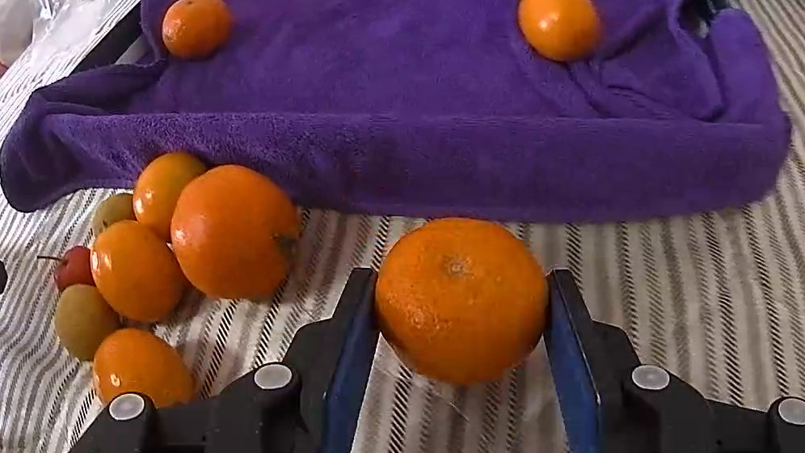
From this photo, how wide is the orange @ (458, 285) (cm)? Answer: 3.8 cm wide.
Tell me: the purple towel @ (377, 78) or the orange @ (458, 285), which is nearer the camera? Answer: Pretty sure it's the orange.
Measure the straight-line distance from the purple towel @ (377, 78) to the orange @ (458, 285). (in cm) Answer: Roughly 13.5 cm.
